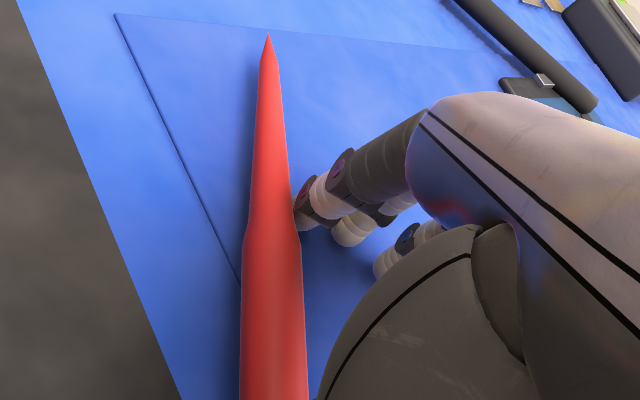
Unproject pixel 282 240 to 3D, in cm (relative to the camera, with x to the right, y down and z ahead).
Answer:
(-1.2, 1.3, 17.5)

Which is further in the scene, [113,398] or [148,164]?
[148,164]

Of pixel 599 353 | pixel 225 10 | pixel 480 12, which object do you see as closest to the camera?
pixel 599 353

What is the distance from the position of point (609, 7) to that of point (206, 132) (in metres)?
0.64

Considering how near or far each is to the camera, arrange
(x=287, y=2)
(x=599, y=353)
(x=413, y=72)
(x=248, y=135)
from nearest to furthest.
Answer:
1. (x=599, y=353)
2. (x=248, y=135)
3. (x=287, y=2)
4. (x=413, y=72)

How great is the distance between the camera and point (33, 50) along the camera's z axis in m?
0.18

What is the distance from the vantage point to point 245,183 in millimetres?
206

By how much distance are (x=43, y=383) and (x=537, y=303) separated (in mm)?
121

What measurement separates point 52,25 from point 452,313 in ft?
0.59

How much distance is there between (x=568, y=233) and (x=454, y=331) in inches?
0.80

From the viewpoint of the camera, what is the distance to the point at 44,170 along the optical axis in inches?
6.36

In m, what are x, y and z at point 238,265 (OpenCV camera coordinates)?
(-0.028, 0.022, 0.184)

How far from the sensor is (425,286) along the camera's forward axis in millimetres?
78

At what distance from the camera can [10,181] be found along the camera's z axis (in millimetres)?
154

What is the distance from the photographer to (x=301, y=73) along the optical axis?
266 millimetres

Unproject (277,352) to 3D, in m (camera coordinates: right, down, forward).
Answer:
(-0.012, 0.043, 0.154)

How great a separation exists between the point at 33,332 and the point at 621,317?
0.13 metres

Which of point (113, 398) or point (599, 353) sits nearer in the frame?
point (599, 353)

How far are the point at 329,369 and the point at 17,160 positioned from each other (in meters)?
0.12

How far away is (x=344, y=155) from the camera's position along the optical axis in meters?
0.17

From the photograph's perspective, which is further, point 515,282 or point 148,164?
point 148,164

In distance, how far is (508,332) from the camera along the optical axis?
0.07 m

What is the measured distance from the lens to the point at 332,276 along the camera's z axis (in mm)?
208
